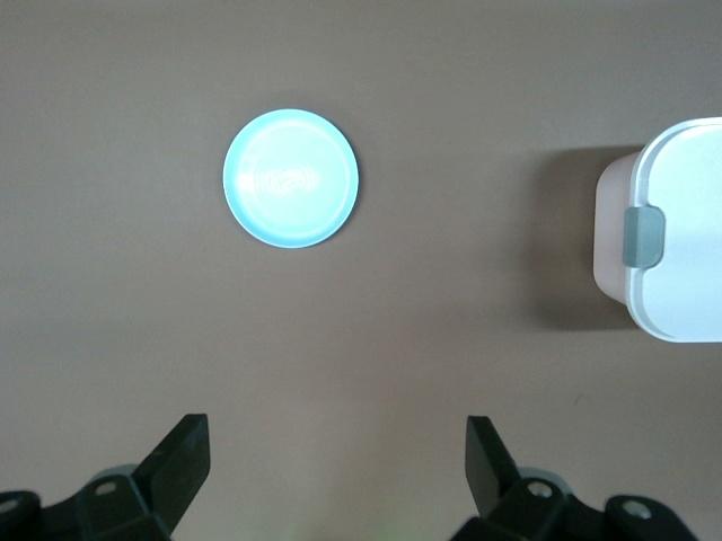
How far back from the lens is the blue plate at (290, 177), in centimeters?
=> ~60.2 cm
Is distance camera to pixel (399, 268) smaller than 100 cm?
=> yes
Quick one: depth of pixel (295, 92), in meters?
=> ~0.592 m
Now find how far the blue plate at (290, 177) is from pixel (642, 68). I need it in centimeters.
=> ~49.1 cm
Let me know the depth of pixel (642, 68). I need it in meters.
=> ~0.574 m
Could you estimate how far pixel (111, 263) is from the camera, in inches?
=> ~25.0 in
